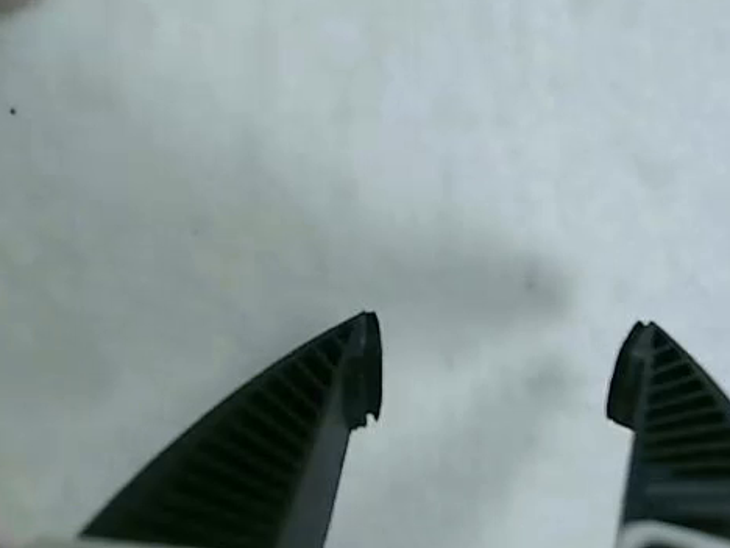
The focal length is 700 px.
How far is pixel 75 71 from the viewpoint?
130 mm

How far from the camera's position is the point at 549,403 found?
0.464 feet

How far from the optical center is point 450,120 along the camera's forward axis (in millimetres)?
131

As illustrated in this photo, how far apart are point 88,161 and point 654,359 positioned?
0.346 feet

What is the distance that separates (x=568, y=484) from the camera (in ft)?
0.475

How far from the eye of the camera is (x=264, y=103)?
0.430 feet

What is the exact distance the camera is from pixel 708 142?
0.132 metres

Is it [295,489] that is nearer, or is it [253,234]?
[295,489]

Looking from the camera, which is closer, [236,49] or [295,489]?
[295,489]

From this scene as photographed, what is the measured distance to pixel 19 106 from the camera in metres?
0.132

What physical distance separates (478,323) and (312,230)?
3.7 centimetres

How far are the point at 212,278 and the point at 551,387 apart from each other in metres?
0.070

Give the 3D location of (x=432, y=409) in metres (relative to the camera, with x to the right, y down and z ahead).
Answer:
(0.014, 0.027, 0.142)

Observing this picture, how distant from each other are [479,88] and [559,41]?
0.057 ft

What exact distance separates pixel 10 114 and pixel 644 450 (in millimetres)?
120

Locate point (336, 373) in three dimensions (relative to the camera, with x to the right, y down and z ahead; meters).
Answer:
(-0.005, 0.016, 0.116)

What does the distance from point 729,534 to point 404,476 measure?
0.075m

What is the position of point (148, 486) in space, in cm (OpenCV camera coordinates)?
(-2.7, 2.7, 9.3)

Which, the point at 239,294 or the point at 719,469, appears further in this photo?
the point at 239,294

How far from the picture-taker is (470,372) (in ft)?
0.460

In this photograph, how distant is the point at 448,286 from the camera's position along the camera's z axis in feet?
0.450
